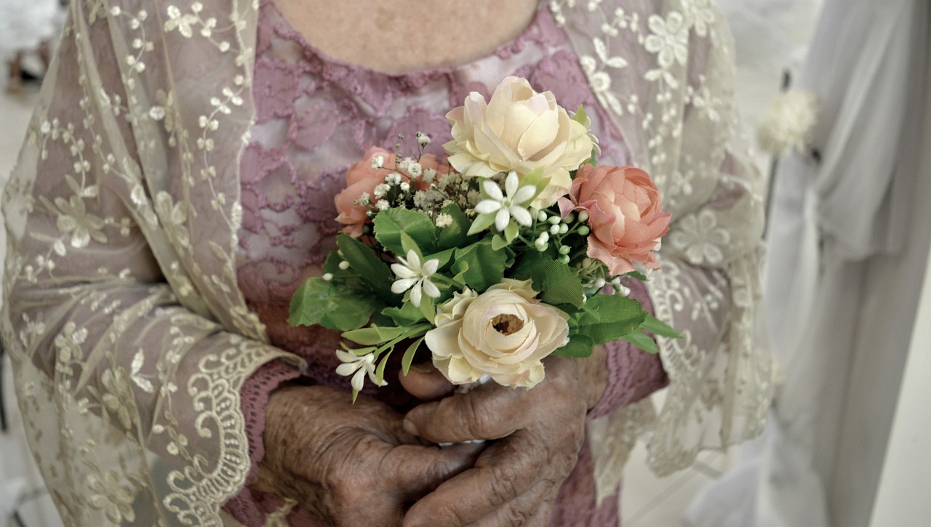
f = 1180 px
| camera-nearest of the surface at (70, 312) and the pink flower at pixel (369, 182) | The pink flower at pixel (369, 182). |
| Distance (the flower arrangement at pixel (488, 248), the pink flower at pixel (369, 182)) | 9.4 centimeters. |
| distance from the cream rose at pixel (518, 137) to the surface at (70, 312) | 35.1 centimeters. |
